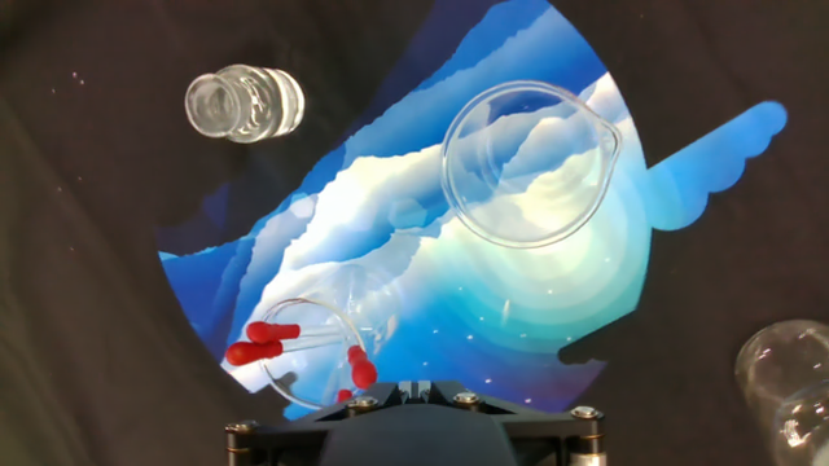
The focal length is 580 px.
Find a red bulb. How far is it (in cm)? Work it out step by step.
Location: (242, 354)
Opposite edges: (226, 354), (280, 354)
Size in pixels = 280 - 226 = 54 px
Physical size ~ 3.2 cm
Depth = focal length * physical size / size in pixels = 580 * 3.2 / 54 = 34.4 cm
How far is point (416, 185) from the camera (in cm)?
39.6
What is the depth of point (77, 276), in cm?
49.7
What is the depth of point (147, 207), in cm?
46.0
